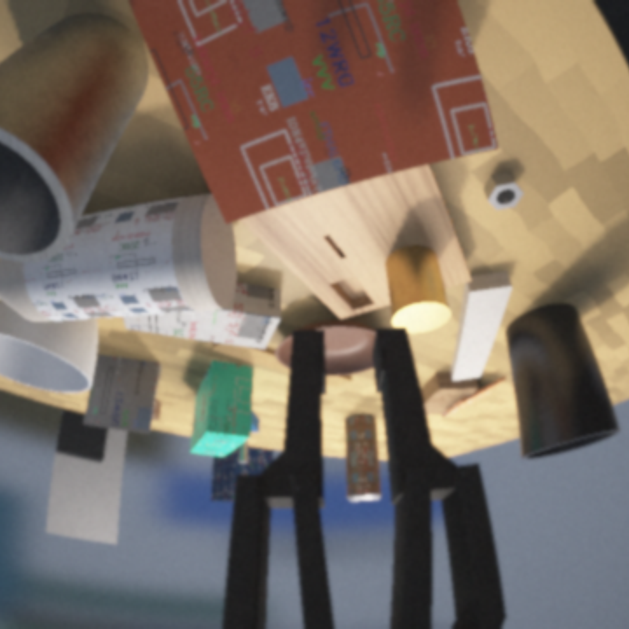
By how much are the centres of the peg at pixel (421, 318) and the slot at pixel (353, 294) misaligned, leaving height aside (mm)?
about 50 millimeters
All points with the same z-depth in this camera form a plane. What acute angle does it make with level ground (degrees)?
about 60 deg
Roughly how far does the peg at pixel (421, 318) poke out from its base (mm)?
about 40 millimeters
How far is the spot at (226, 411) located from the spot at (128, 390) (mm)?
about 114 millimeters
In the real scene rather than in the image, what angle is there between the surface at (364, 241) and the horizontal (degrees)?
about 0 deg
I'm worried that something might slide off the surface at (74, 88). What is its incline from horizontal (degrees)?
about 89 deg
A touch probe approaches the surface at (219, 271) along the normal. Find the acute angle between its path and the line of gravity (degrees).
about 90 deg
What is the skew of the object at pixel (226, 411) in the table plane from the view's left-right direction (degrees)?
about 66 deg
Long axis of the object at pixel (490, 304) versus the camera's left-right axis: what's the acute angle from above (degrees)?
about 76 deg
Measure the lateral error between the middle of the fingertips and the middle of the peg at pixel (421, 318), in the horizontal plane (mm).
about 81 millimeters
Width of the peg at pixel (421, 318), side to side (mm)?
about 34 millimeters
